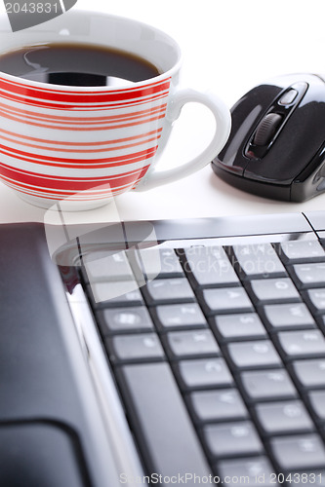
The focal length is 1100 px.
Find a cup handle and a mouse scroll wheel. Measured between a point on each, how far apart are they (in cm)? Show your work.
Cup handle: pixel (206, 153), depth: about 55.4 cm
Mouse scroll wheel: pixel (266, 129), depth: about 57.3 cm
Difference across the image: about 3.5 cm
Depth difference = 57.3 - 55.4 = 1.9 cm
Straight-line distance = sqrt(difference across the image^2 + depth difference^2) = sqrt(3.5^2 + 1.9^2) = 4.0 cm
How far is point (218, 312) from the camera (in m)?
0.45
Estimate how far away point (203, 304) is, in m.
0.45
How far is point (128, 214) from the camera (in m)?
0.57
